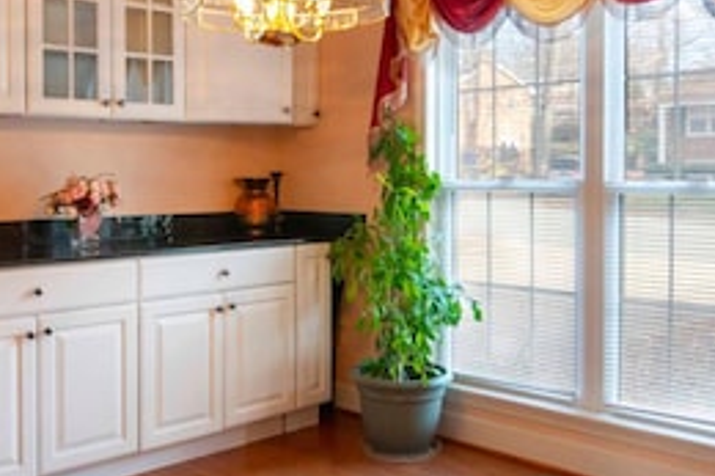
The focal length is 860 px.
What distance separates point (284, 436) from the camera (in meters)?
4.20

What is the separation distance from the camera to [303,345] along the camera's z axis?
4204mm

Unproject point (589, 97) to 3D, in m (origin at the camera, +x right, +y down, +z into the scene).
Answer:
(0.93, -0.57, 3.52)

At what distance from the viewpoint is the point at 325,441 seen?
411 centimetres

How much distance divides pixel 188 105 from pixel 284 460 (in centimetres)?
170

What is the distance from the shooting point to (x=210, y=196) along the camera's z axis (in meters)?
4.53

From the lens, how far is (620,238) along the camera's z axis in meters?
3.49

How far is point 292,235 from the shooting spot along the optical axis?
4580mm

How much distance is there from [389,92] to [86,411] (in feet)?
6.40

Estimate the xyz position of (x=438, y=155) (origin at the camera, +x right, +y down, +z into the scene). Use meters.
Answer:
(0.37, -0.40, 4.07)

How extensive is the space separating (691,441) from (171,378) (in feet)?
6.72

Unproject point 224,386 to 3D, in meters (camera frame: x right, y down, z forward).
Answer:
(-0.60, 0.65, 3.85)

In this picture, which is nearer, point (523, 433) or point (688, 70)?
point (688, 70)

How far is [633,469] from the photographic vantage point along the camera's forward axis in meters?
3.50

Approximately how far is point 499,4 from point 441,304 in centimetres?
131

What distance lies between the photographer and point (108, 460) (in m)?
3.48

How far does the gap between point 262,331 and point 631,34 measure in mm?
2038

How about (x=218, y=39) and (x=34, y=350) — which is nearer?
(x=34, y=350)

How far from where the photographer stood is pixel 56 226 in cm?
378

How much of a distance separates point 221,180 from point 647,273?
223 cm
